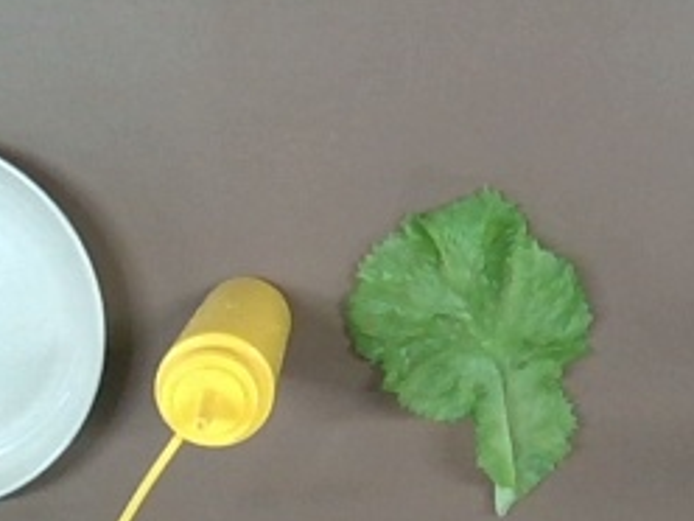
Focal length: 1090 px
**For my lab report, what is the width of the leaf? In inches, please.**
5.5

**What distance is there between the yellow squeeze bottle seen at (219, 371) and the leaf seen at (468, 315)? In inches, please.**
6.1

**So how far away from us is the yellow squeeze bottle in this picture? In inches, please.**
16.8

